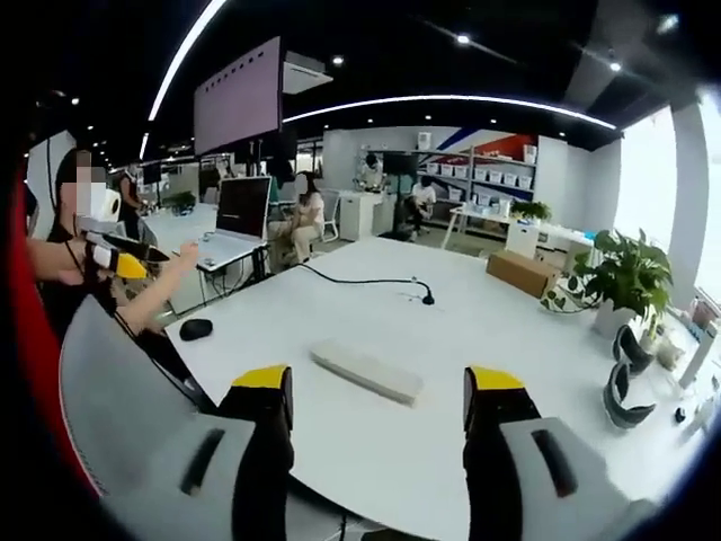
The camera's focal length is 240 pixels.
Seen from the camera, the spot at column 518, row 440 lies at a depth of 46 mm.
The spot at column 214, row 127 lies at roughly 681 mm from the camera.
With the spot at column 393, row 104 set to zero depth, the spot at column 305, row 147 sits at 806 mm.
The actual distance between the spot at column 322, row 333 and the spot at column 518, row 440 is close to 544 mm.
The range from the camera to the spot at column 399, row 254 is 1148 mm.
The spot at column 322, row 333 lies at roughly 552 mm from the camera.
The camera sees the spot at column 555, row 207 at a depth of 4291 mm.
The distance of the spot at column 393, row 104 from the spot at column 214, row 127 is about 5736 mm.
